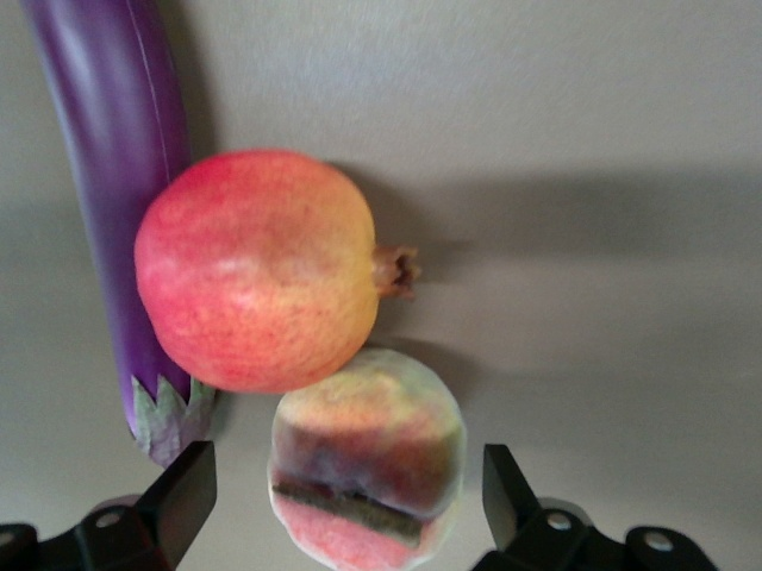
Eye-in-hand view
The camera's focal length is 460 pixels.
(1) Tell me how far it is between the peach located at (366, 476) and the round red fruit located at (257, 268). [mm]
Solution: 75 mm
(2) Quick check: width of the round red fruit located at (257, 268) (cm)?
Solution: 7.6 cm
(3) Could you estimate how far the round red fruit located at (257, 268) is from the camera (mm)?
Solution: 118 mm
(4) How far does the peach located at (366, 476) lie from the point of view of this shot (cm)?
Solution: 14.6 cm
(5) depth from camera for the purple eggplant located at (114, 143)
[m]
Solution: 0.158 m
